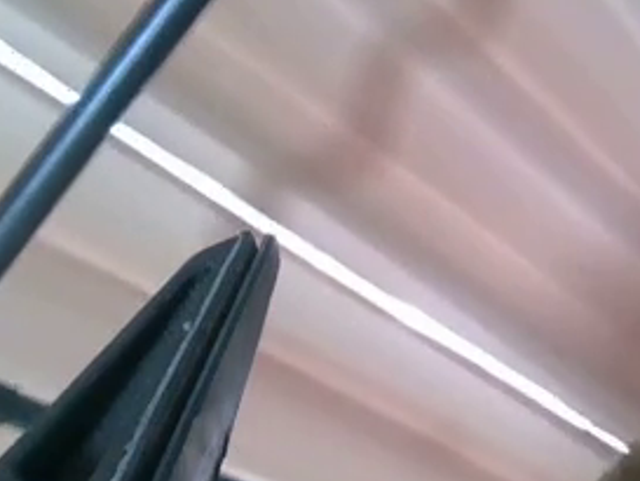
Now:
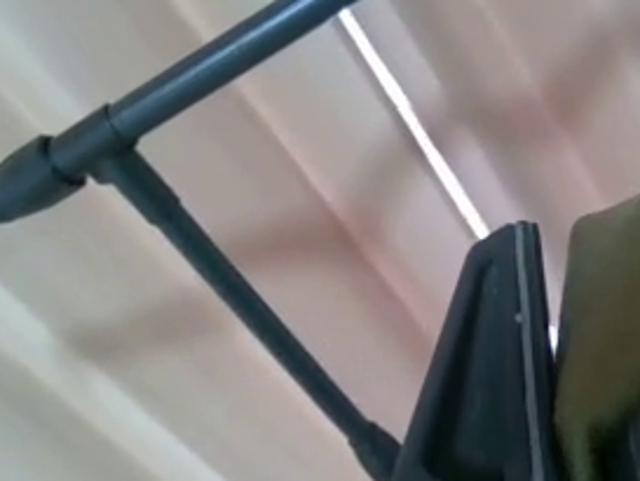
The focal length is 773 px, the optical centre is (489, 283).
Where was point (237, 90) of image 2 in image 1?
[46, 241]
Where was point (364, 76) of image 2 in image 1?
[163, 182]
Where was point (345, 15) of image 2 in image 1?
[118, 131]
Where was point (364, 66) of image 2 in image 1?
[160, 171]
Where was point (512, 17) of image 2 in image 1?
[285, 69]
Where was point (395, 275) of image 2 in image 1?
[279, 352]
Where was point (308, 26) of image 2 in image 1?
[73, 175]
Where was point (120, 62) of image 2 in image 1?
out of view
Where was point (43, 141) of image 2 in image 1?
out of view
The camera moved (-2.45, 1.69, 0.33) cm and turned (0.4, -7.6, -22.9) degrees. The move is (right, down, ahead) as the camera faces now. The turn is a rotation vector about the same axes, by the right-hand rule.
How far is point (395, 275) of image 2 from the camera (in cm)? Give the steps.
Match in image 1: (279, 352)
Lens distortion: small
Without the rotation = (279, 352) rotated by (-0.4, 7.6, 22.9) degrees = (372, 290)
Parallax in x = 372 - 395 = -23 px
Pixels from centre = 372 - 489 = -117 px
Depth = (focal length · move right - pixels from centre · move ahead) / parallax = (773 · (-2.45) - (-117) · 0.33) / (-23) = (-1893.85 - (-38.61)) / (-23) = -1855.24 / (-23) = 80.7 cm
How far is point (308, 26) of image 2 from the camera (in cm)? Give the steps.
Match in image 1: (73, 175)
Lens distortion: small
Without the rotation = (73, 175) rotated by (-0.4, 7.6, 22.9) degrees = (263, 61)
Parallax in x = 263 - 308 = -45 px
Pixels from centre = 263 - 489 = -226 px
Depth = (focal length · move right - pixels from centre · move ahead) / parallax = (773 · (-2.45) - (-226) · 0.33) / (-45) = (-1893.85 - (-74.58)) / (-45) = -1819.27 / (-45) = 40.4 cm
